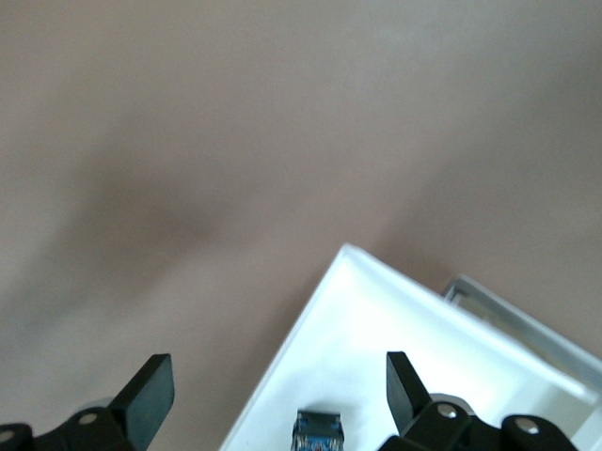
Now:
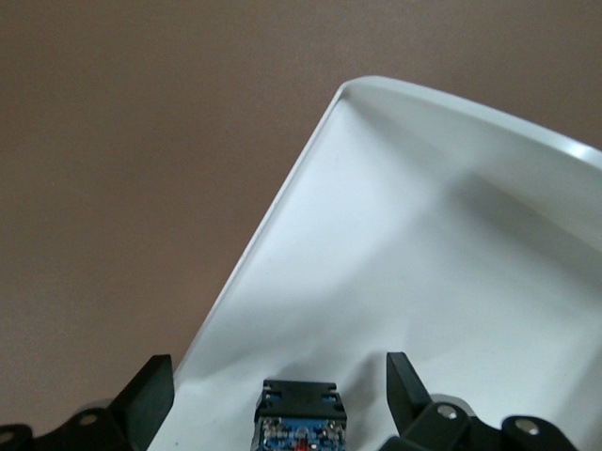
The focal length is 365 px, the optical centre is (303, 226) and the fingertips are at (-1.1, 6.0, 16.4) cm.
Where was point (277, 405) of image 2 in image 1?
[305, 427]
